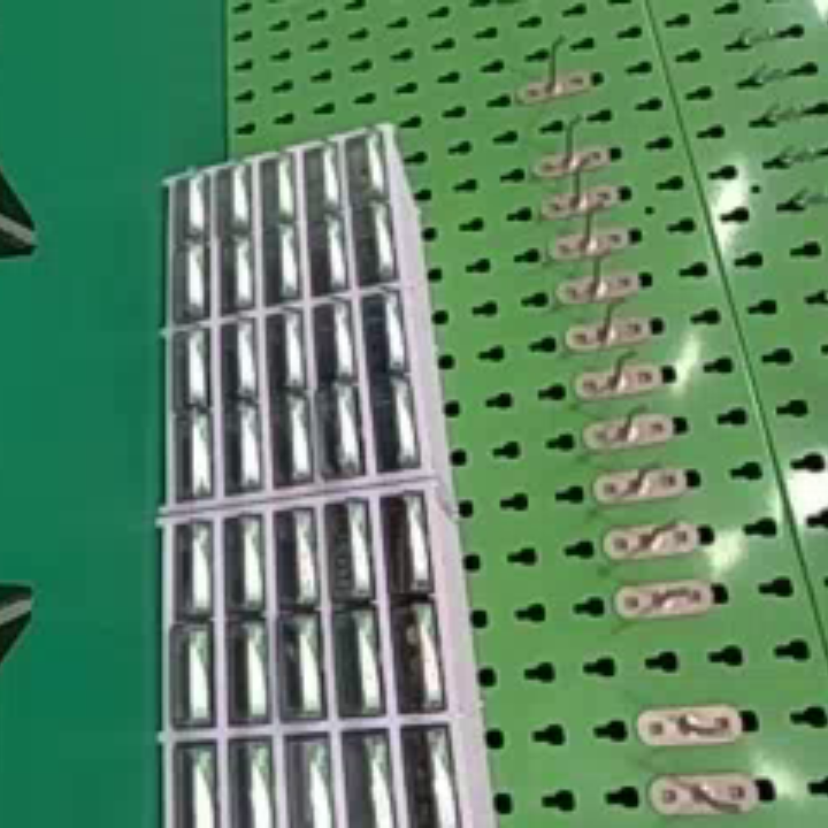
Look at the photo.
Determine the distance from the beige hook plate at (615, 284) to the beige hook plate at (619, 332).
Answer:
2.0 inches
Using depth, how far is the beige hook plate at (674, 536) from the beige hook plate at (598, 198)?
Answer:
13.6 inches
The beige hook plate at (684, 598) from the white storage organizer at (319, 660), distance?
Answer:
12.4 inches
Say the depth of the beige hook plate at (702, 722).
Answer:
23.1 inches
